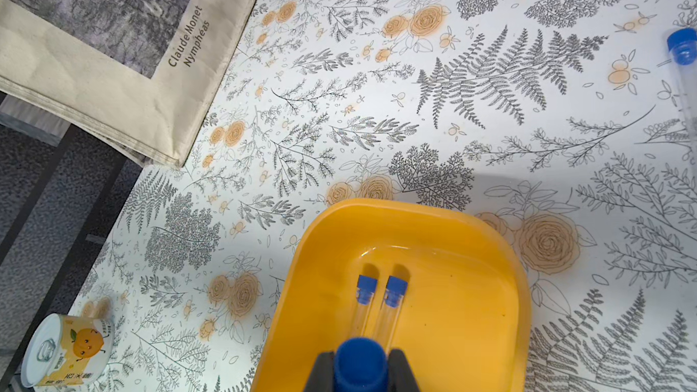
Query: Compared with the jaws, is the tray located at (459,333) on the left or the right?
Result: right
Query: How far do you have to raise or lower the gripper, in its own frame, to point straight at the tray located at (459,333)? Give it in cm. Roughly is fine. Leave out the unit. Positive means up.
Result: -11
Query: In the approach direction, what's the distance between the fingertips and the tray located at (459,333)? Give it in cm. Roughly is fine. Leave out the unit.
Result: 11
